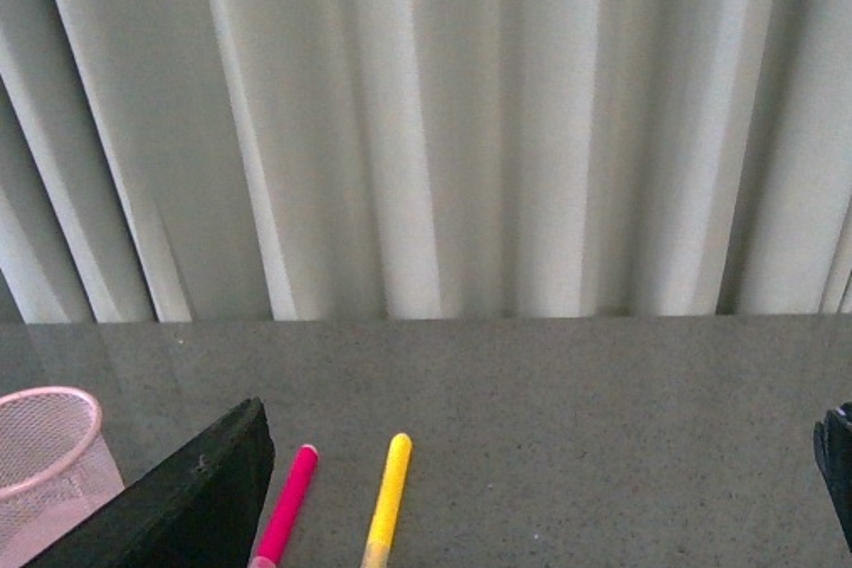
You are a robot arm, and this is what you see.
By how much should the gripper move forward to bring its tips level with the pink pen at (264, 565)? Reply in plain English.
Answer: About 183 mm along the axis.
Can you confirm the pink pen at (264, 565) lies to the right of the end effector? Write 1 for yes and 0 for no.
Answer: 0
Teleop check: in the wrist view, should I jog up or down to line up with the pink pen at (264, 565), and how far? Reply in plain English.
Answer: Shift 285 mm down to line up.
